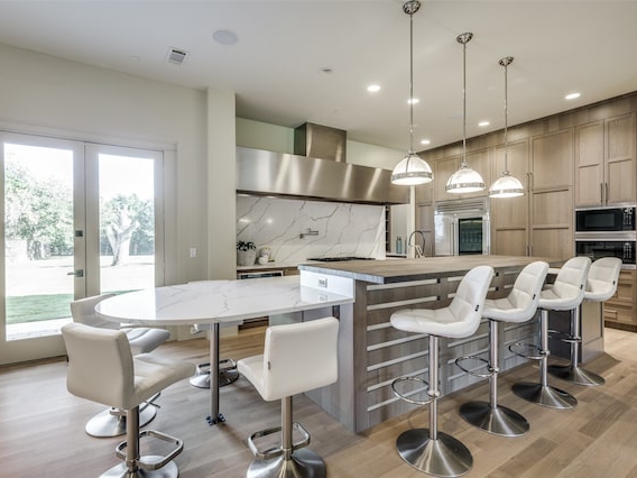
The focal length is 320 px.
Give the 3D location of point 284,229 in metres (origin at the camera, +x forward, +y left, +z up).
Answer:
(5.07, 0.56, 0.15)

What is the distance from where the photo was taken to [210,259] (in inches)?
151

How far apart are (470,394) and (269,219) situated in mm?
3441

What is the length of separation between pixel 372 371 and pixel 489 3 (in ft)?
9.35

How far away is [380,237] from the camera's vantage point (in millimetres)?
6295

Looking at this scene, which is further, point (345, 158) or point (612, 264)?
point (345, 158)

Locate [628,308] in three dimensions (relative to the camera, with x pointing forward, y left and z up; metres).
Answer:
(4.19, -3.97, -0.89)

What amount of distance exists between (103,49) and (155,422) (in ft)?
10.9

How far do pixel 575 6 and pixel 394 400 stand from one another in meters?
3.26

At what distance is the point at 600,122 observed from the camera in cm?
435

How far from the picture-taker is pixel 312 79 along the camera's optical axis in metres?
3.58

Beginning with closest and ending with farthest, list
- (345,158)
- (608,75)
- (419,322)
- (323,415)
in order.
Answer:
(419,322), (323,415), (608,75), (345,158)

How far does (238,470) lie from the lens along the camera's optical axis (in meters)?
1.69

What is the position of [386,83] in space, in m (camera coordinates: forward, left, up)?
(3.70, -0.78, 1.81)

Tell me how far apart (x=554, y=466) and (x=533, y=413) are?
59 cm

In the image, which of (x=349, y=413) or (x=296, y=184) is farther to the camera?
(x=296, y=184)

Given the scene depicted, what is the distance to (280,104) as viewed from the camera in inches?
168

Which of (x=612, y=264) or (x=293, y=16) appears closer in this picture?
(x=293, y=16)

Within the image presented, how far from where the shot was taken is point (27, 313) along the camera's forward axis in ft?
10.0

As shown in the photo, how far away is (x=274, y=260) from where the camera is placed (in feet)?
16.3

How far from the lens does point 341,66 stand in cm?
333

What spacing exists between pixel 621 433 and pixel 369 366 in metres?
1.65

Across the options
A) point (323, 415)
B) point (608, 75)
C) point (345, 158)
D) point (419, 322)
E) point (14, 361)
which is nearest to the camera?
point (419, 322)
